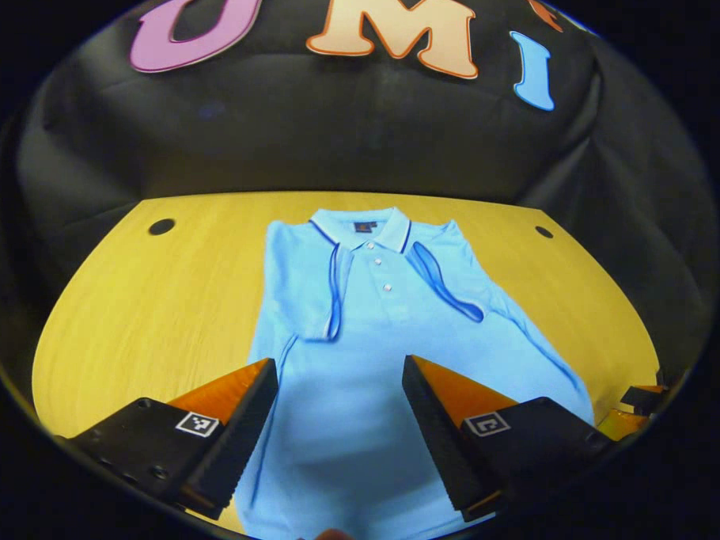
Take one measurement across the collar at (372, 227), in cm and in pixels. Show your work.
Real size ≈ 14.6 cm
Endpoints: (312, 223), (409, 230)
Apparent size = √((409 - 312)² + (230 - 223)²) = 97 px
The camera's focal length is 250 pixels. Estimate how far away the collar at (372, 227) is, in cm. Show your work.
Depth = focal length · real size / apparent size = 250 · 14.6 / 97 = 37.6 cm
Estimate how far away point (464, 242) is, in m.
0.365
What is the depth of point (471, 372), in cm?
19.9
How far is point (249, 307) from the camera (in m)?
0.249
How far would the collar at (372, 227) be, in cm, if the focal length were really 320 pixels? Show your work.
Depth = focal length · real size / apparent size = 320 · 14.6 / 97 = 48.2 cm
